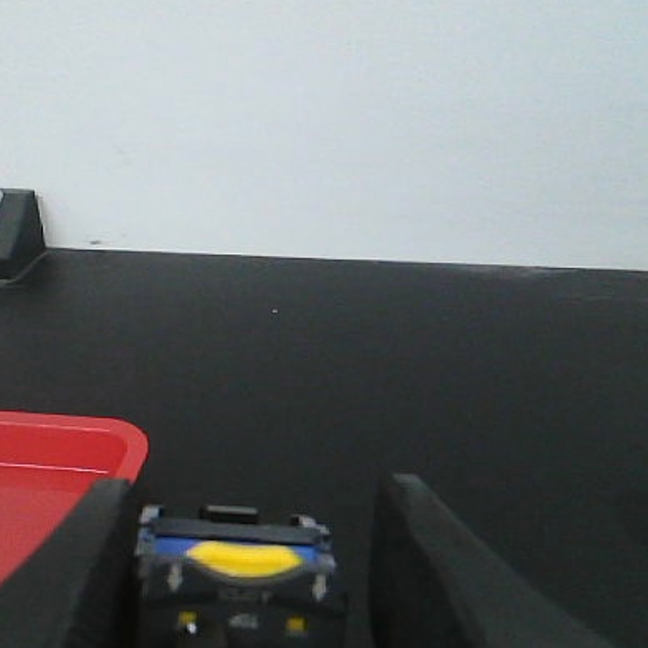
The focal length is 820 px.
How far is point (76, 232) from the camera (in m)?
0.910
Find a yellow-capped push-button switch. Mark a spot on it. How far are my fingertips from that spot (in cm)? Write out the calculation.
Where the fingertips would meet: pixel (256, 537), depth ≈ 12.0 cm
Yellow-capped push-button switch: pixel (233, 559), depth ≈ 9.6 cm
Ahead = object depth − fingertip depth = 9.6 − 12.0 = -2.4 cm
Right of the fingertips ≈ -0.3 cm
Down from the fingertips ≈ -0.4 cm
Total distance = √(ahead² + right² + down²) = √((-2.4)² + (-0.3)² + (-0.4)²) = 2.5 cm
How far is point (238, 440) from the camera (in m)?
0.589
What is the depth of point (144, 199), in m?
0.877
